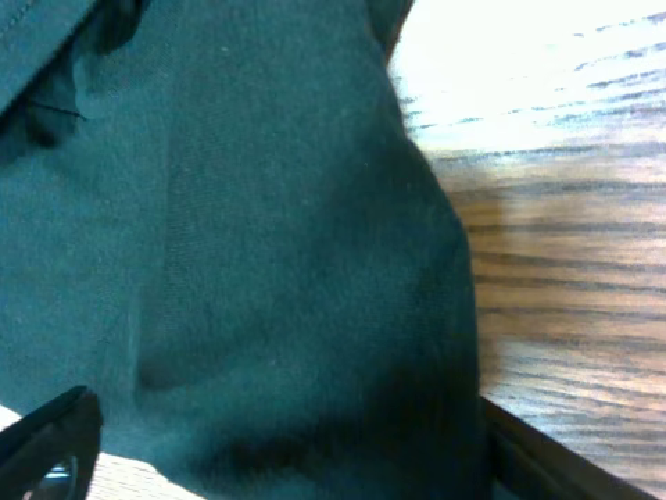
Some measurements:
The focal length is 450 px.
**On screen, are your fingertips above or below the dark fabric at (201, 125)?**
below

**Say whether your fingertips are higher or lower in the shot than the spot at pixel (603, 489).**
higher

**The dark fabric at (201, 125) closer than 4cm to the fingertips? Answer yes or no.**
no

